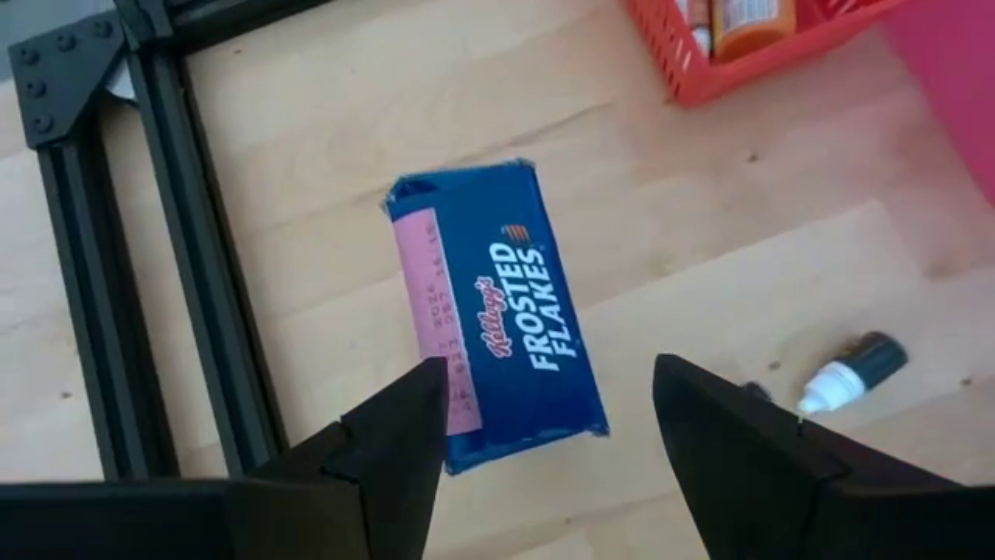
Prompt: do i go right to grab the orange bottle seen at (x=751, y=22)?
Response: Yep

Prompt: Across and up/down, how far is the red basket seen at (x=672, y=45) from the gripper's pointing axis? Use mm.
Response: right by 64, up by 79

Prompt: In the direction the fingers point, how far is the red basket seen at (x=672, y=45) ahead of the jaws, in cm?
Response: 14.4

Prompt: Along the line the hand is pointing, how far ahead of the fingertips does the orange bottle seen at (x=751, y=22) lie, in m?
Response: 0.152

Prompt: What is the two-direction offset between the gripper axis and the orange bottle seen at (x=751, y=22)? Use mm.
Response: right by 100, up by 89

